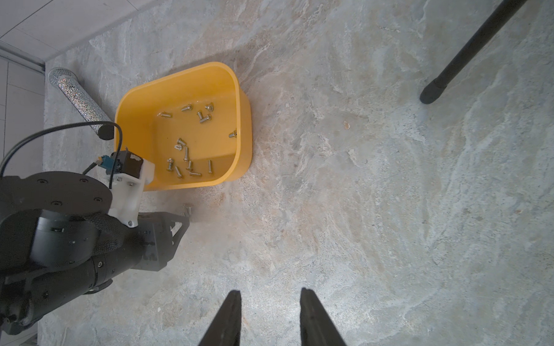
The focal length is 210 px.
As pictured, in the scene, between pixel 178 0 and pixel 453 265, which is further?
pixel 178 0

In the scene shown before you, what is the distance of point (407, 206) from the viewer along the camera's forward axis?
263mm

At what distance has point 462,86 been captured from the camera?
0.838ft

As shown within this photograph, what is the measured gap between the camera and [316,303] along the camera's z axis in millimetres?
81

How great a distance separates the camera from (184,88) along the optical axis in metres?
0.345

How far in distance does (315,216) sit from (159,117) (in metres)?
0.352

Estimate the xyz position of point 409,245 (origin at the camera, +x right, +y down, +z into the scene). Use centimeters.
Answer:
(16.4, 8.5, 25.8)

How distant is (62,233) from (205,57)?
0.333m

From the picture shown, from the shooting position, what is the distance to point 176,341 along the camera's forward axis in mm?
358

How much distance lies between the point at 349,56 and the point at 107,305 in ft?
2.105

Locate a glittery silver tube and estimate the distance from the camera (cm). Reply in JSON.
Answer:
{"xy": [80, 101], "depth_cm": 44.5}

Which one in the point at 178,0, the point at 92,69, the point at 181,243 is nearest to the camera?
the point at 181,243

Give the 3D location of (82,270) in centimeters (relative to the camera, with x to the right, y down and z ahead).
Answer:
(-20.8, 9.7, 20.9)

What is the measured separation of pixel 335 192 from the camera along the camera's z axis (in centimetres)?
29.2

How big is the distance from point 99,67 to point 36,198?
0.474m

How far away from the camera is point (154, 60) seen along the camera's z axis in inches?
17.01

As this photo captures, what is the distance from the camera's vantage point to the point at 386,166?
0.899 feet

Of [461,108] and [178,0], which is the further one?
[178,0]
